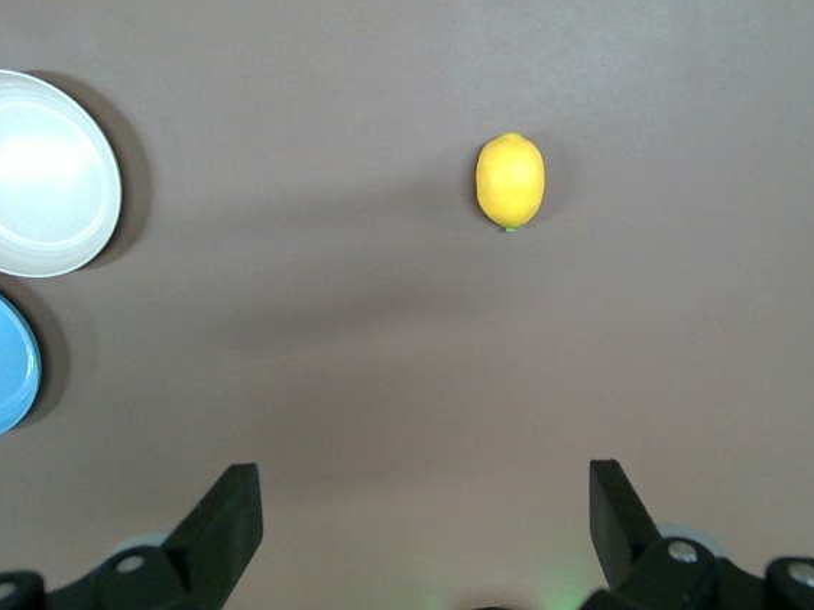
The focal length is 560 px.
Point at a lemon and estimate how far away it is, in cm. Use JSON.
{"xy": [511, 182], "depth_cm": 48.6}
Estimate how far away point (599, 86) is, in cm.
51.8
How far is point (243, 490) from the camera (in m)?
0.137
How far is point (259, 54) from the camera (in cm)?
51.8
